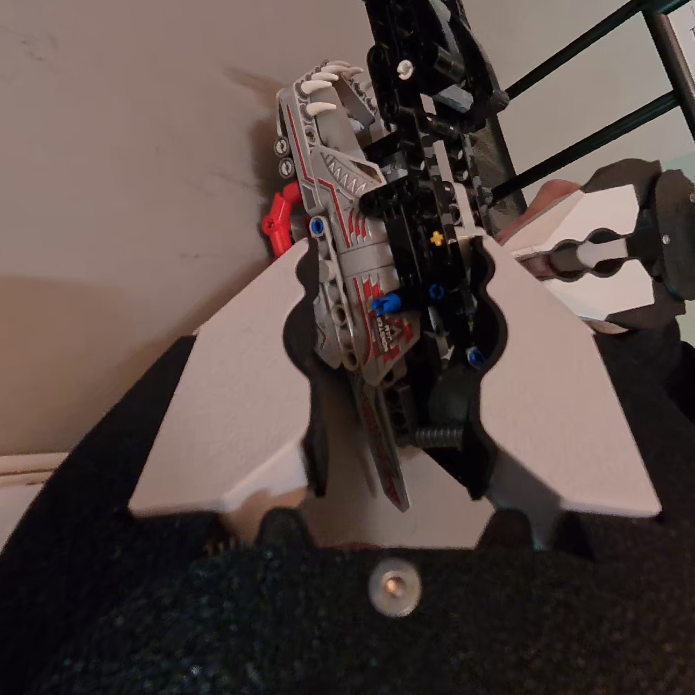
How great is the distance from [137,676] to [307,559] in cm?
1.9

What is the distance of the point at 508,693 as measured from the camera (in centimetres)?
4.6

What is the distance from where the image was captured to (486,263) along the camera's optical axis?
11.5 centimetres

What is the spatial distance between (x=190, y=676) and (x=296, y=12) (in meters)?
0.287

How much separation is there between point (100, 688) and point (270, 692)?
17 millimetres

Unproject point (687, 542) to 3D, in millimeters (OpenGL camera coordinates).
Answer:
(46, -26, -57)

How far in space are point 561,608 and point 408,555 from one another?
1.8 centimetres

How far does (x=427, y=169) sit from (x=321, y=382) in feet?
0.299

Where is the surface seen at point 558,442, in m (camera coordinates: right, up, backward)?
(0.035, -0.015, -0.070)

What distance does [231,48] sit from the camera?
0.612 ft

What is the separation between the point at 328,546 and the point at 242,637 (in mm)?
116

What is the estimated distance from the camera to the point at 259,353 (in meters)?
0.092

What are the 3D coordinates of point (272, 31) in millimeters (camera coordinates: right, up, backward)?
(-38, 165, -210)

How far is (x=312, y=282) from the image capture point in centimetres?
12.0

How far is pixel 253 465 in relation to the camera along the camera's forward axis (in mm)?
73

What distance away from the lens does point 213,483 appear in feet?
0.234

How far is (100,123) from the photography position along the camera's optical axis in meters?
0.140

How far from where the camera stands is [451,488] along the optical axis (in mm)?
217
